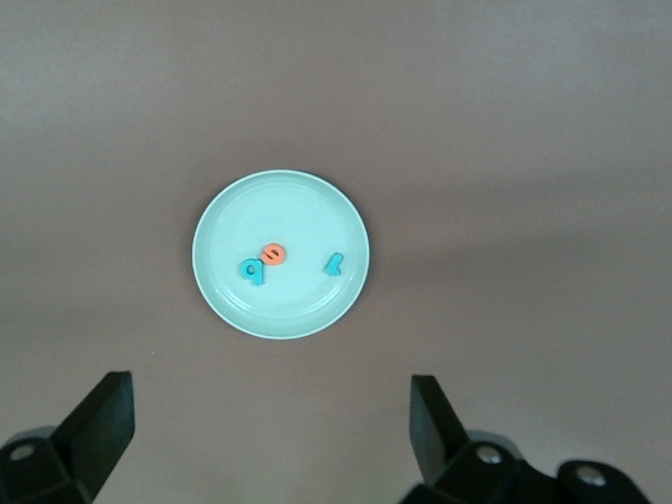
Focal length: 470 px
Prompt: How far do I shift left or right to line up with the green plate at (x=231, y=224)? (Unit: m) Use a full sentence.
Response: The lateral offset of the green plate at (x=231, y=224) from the gripper fingertips is 0.072 m left.

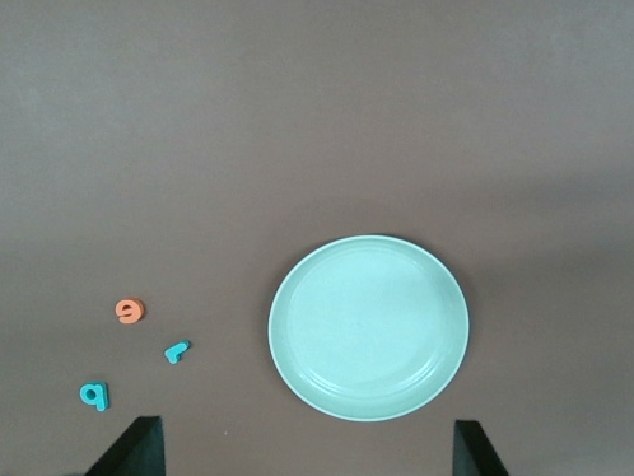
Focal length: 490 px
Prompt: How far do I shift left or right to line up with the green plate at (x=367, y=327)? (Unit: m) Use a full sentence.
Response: The lateral offset of the green plate at (x=367, y=327) from the gripper fingertips is 0.036 m right.

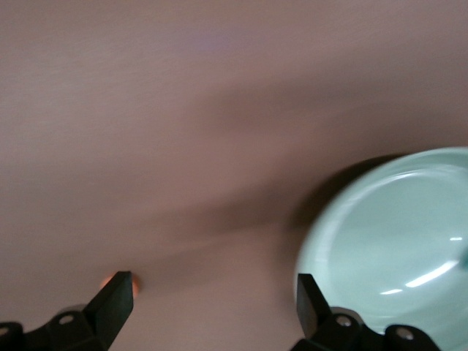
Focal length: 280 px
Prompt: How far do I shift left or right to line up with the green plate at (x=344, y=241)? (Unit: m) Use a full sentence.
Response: The lateral offset of the green plate at (x=344, y=241) from the gripper fingertips is 0.101 m right.

